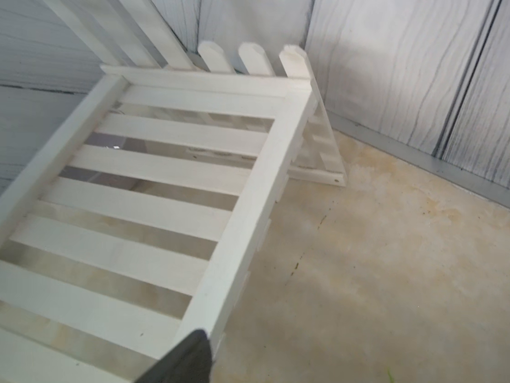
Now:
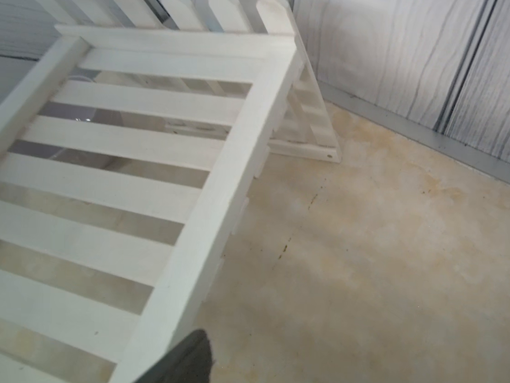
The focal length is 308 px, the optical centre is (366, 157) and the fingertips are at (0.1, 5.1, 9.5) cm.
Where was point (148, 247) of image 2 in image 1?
[185, 261]
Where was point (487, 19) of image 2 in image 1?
[476, 62]
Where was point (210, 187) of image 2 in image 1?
[239, 210]
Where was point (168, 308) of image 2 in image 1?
[205, 313]
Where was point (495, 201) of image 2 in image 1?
[489, 221]
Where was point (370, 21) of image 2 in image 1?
[374, 61]
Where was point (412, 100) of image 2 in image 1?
[412, 129]
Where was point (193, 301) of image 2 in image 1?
[225, 308]
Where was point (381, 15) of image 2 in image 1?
[384, 57]
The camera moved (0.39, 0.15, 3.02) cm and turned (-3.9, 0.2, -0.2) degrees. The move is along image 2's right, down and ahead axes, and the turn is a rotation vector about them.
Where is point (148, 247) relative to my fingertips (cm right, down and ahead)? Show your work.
Same point in image 1: (185, 261)
Lens distortion: small
With the camera's turn undone = (185, 261) rotated by (3.9, -0.2, 0.2) degrees = (187, 238)
Disparity in x = 187 - 148 = 39 px
Pixels from centre = 187 - 366 = -179 px
Depth = (focal length * move right - pixels from centre * move ahead) / disparity = (308 * 0.39 - (-179) * 3.02) / 39 = (120.12 - (-540.58)) / 39 = 660.7 / 39 = 16.9 cm
Right of the camera ≈ -12.0 cm
Down from the camera ≈ 4.5 cm
From the fingertips = (right, down, depth) - fingertips = (-12.0, 4.5, 16.9) - (0.1, 5.1, 9.5) = (-12.1, -0.6, 7.4) cm
Between the fingers? no
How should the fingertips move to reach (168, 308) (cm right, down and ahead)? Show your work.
Same point in image 1: (205, 313)
Lens distortion: small
With the camera's turn undone = (205, 313) rotated by (3.9, -0.2, 0.2) degrees = (208, 287)
Disparity in x = 208 - 168 = 40 px
Pixels from centre = 208 - 366 = -158 px
Depth = (focal length * move right - pixels from centre * move ahead) / disparity = (308 * 0.39 - (-158) * 3.02) / 40 = (120.12 - (-477.16)) / 40 = 597.28 / 40 = 14.9 cm
Right of the camera ≈ -9.6 cm
Down from the camera ≈ 6.7 cm
From the fingertips = (right, down, depth) - fingertips = (-9.6, 6.7, 14.9) - (0.1, 5.1, 9.5) = (-9.7, 1.6, 5.4) cm
Between the fingers? no
